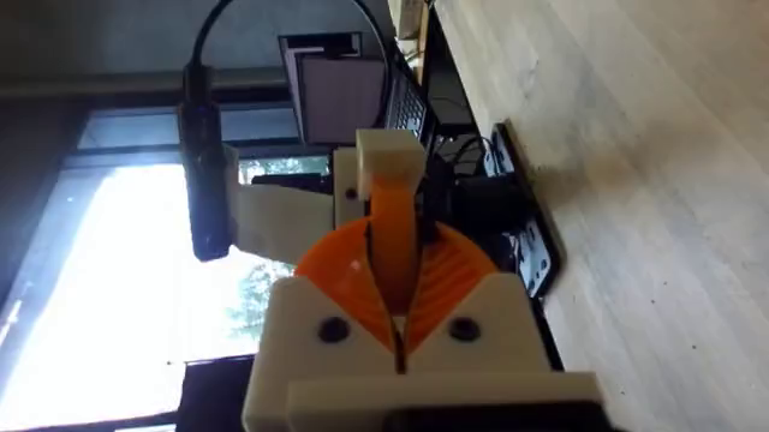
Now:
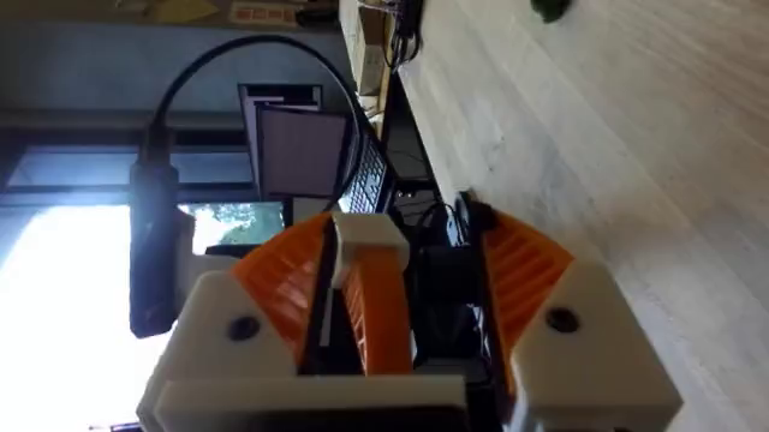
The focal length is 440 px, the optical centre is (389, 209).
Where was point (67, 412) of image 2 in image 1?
[148, 350]
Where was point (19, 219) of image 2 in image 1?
[91, 180]
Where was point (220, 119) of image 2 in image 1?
[263, 75]
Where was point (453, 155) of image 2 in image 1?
[489, 86]
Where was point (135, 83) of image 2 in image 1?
[180, 43]
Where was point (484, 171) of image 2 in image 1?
[520, 99]
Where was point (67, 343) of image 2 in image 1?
[142, 290]
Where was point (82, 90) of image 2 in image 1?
[133, 53]
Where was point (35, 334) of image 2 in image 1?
[114, 282]
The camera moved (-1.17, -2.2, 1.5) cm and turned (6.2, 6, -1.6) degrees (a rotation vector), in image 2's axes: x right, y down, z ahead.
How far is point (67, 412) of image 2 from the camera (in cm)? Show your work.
Same point in image 1: (148, 350)
Lens distortion: small
Without the rotation = (148, 350) rotated by (-6.2, -6, 1.6) degrees = (67, 408)
Shift in y = 408 − 412 = -4 px, too small to triangulate
Depth ≈ 269.5 cm
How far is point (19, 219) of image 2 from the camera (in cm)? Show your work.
Same point in image 1: (91, 180)
Lens distortion: small
Without the rotation = (91, 180) rotated by (-6.2, -6, 1.6) degrees = (20, 218)
Shift in x = 20 − 19 = 1 px, too small to triangulate
Depth ≈ 359.7 cm
